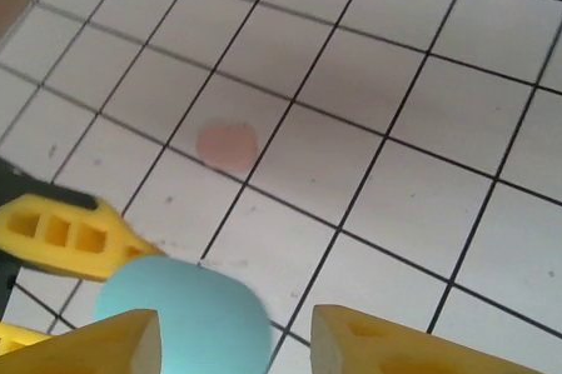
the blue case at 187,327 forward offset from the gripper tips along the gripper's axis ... 4 centimetres
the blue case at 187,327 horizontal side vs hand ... left
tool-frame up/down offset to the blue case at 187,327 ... down by 4 centimetres
